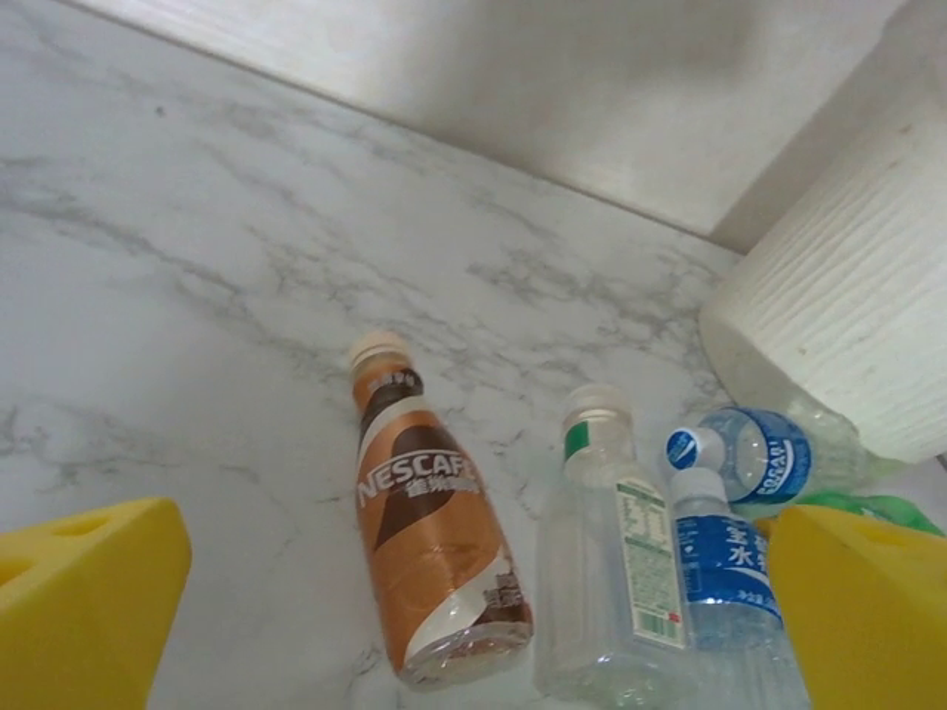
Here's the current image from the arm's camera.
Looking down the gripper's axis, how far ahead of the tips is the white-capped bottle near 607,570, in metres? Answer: 0.102
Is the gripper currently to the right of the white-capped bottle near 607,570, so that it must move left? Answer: No
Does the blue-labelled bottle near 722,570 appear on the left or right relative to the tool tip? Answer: right
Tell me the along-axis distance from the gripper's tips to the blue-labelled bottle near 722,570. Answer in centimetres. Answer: 12.4
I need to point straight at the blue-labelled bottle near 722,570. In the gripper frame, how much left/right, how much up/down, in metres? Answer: right: 0.118 / down: 0.156
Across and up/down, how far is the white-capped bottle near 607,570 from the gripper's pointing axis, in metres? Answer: right: 0.055 / down: 0.131
